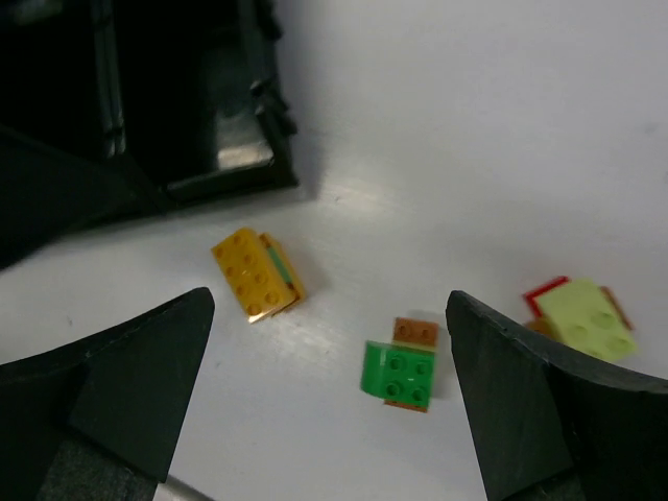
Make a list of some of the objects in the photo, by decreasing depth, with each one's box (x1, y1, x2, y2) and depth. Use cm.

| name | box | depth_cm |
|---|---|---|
| black plastic bin | [0, 0, 297, 217] | 37.7 |
| yellow toy brick | [212, 228, 306, 323] | 29.3 |
| green toy brick | [361, 341, 434, 408] | 26.1 |
| lime green toy brick | [535, 279, 637, 362] | 24.0 |

